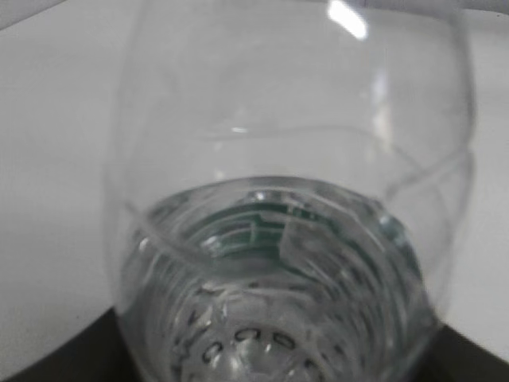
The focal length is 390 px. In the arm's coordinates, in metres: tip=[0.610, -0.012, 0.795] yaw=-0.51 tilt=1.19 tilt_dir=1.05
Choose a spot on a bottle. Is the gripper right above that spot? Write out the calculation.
Bottle: at (286, 200)
Where the gripper would land: (258, 365)
Error right in the picture ≈ 0.015 m
Error up in the picture ≈ 0.082 m
Picture right, in the arm's axes = (cos(yaw), sin(yaw)) = (cos(-0.51), sin(-0.51)) = (0.873, -0.488)
Picture up, in the arm's axes = (-sin(yaw), cos(yaw)) = (0.488, 0.873)
Move = error right × picture right + error up × picture up = 0.015 × (0.873, -0.488) + 0.082 × (0.488, 0.873) = (0.053, 0.064) m
Goal = tip + move = (0.610, -0.012) + (0.053, 0.064) = (0.663, 0.052) m
Distance to move = √(0.053² + 0.064²) = 0.083 m
Lined up (within 0.02 m)? 0.083 ≥ 0.02, so no
